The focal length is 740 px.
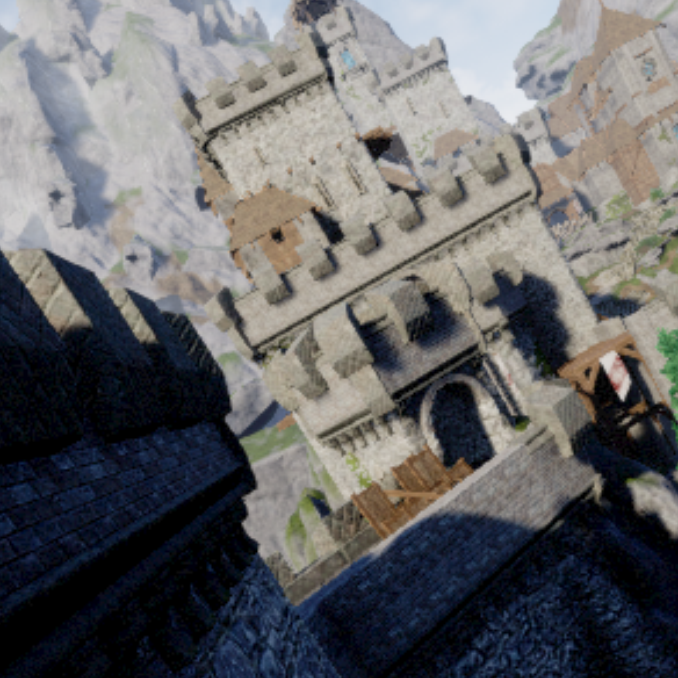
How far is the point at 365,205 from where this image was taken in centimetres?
5958

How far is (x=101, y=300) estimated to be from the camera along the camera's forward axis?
8.52m

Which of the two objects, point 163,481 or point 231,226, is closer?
point 163,481

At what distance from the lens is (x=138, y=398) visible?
8.05 meters

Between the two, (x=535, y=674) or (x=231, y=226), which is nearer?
(x=535, y=674)

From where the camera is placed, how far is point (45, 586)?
4.75m

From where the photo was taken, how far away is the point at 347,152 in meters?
59.9

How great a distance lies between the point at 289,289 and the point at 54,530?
41266 millimetres

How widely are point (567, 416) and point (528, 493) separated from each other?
2.90 metres

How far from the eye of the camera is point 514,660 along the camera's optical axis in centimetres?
2059

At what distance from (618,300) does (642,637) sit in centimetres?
5362

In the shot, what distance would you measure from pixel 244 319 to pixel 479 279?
14.1 meters

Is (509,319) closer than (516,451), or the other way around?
(516,451)

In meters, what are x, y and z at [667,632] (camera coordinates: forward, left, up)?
(21.57, -10.65, -9.53)

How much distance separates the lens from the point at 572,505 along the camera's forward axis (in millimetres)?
22809

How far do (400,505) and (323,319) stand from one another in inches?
275

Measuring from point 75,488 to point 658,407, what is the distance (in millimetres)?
39971

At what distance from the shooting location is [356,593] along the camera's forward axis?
743 inches

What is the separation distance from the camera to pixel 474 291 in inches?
1635

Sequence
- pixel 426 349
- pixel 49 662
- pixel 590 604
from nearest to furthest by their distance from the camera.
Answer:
pixel 49 662
pixel 590 604
pixel 426 349

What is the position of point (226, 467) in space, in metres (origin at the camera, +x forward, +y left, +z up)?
(11.88, 1.64, -2.05)

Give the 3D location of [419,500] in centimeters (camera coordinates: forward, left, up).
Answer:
(2452, -275, -548)

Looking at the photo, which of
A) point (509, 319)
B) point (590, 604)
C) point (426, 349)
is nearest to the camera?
point (590, 604)
